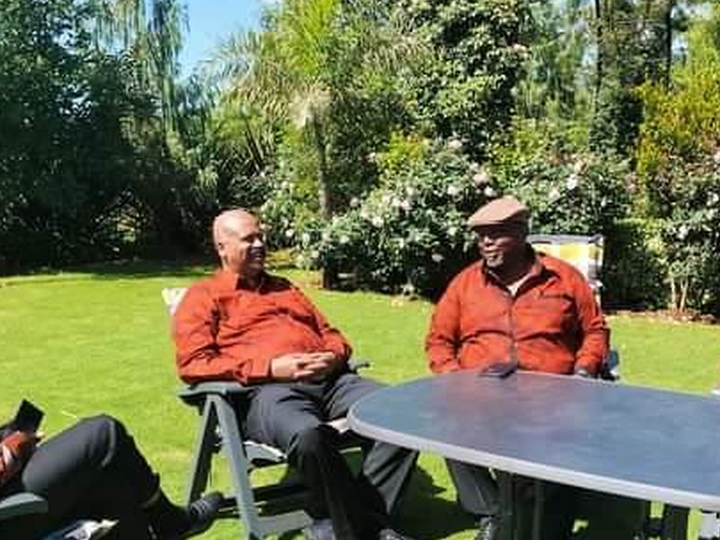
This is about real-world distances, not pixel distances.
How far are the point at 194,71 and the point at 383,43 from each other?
650cm

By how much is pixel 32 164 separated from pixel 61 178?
44 cm

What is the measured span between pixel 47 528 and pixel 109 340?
5595 millimetres

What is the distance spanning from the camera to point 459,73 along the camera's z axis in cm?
1217

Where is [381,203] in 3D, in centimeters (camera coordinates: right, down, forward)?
(24, -72, 985)

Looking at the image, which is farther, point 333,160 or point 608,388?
point 333,160

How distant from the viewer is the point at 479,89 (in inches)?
469

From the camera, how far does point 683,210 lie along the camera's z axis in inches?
336

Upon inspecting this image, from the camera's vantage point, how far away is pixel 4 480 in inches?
95.0

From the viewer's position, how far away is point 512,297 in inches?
148

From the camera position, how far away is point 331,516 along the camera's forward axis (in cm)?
337

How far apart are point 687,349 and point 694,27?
57.2 ft

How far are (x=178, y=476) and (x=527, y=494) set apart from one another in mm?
2023

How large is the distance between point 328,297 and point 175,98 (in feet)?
32.5

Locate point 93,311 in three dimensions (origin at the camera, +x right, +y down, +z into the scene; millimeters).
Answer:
(-2882, 460, 9685)

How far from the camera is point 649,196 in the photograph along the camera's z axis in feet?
30.2

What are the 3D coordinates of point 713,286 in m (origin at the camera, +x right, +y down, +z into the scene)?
(3.44, 0.17, 8.62)

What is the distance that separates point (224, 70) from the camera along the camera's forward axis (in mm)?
12815

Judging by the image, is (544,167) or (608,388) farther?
(544,167)

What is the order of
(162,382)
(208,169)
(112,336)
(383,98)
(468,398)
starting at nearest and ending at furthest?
(468,398)
(162,382)
(112,336)
(383,98)
(208,169)

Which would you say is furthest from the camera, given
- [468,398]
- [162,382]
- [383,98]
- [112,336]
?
[383,98]

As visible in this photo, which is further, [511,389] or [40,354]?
[40,354]

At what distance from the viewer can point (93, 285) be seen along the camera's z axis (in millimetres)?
12014
